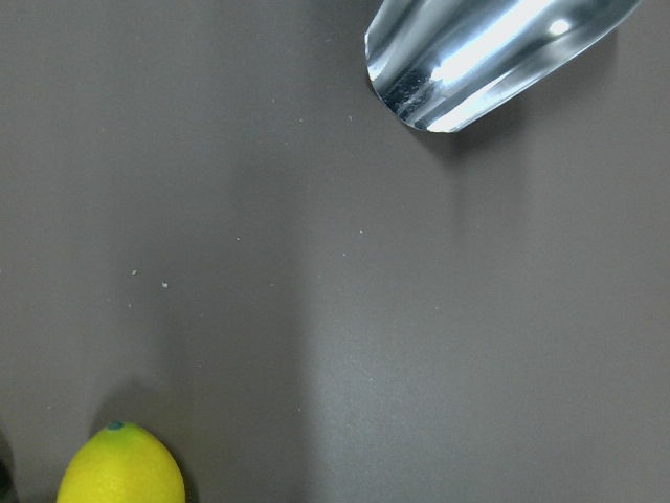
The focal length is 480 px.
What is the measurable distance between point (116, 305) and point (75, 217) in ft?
0.19

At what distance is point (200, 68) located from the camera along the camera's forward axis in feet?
0.89

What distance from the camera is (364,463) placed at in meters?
0.29

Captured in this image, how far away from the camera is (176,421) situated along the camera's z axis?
29.8cm

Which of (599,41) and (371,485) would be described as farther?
(371,485)

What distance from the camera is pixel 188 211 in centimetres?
28.2

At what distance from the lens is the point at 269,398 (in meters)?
0.29

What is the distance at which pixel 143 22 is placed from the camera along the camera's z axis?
0.888ft

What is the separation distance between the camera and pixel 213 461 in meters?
0.30

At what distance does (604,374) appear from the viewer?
0.28 meters

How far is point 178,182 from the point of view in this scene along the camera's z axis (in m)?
0.28

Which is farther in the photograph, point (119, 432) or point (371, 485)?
point (371, 485)

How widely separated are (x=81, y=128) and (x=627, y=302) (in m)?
0.33

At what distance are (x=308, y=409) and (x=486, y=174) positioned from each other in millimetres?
173

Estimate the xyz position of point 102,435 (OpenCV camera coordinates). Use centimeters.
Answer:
(-12.9, 10.2, 26.5)

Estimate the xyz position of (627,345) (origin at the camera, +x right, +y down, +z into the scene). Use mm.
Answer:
(168, 55, 279)

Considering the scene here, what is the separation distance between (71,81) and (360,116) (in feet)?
0.55

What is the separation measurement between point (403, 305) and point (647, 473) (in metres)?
0.18

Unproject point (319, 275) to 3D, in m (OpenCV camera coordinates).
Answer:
(-0.010, 0.015, 0.283)

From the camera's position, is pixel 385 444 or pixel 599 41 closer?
pixel 599 41

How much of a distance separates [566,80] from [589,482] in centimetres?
23.5
